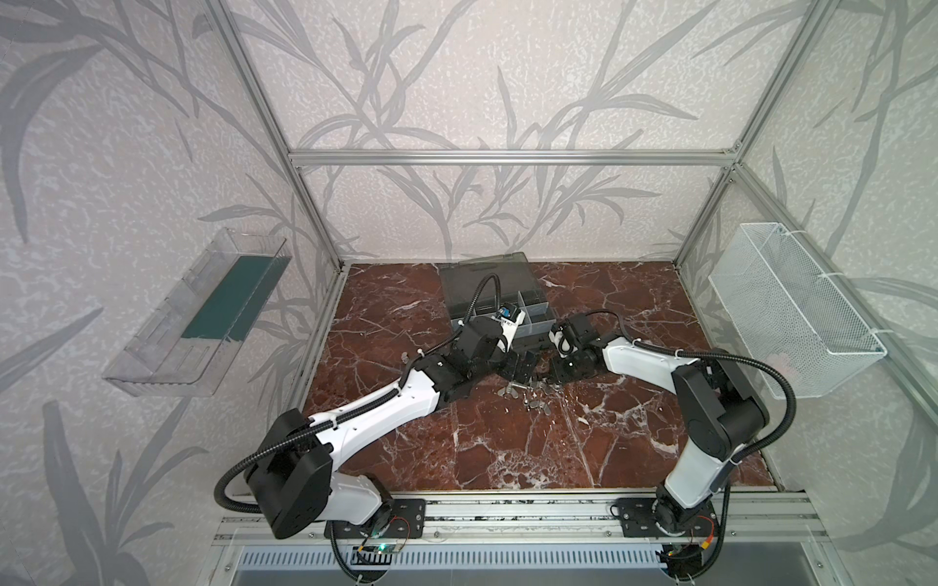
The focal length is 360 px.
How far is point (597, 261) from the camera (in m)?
1.26
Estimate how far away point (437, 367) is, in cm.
59.8
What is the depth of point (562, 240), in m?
1.23
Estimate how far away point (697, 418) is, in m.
0.50
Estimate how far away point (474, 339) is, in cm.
59.7
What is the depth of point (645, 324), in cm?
108.0
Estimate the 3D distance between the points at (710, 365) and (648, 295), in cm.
65.1
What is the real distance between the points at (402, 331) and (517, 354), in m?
0.48
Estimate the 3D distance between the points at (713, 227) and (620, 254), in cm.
28.9
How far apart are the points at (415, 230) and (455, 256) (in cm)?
16.6
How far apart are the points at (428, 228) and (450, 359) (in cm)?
65.7
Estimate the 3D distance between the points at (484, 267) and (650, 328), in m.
0.56
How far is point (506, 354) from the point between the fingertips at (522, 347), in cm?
10.2
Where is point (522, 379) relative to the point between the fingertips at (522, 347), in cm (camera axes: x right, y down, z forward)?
-0.7, 5.0, -8.9
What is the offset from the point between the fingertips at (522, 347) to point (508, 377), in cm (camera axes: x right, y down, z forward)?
-3.5, 4.6, -9.4
